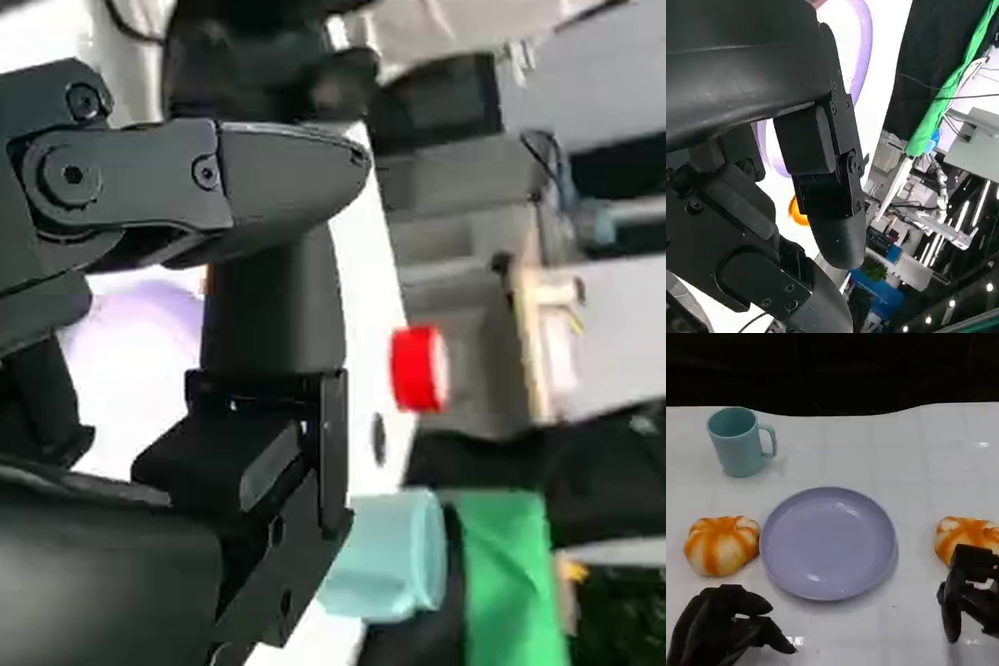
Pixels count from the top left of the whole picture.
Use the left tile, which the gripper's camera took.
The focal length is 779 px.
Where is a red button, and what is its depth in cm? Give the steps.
Position in the image: (418, 368)
Opposite edges: (414, 326), (422, 412)
Size in pixels = sqrt((422 - 414)**2 + (412 - 326)**2) = 86 px
Real size ~ 9.3 cm
Distance from the camera = focal length * real size / size in pixels = 779 * 9.3 / 86 = 84.2 cm
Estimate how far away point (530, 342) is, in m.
1.733
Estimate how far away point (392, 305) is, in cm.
84.0
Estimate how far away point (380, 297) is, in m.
0.799
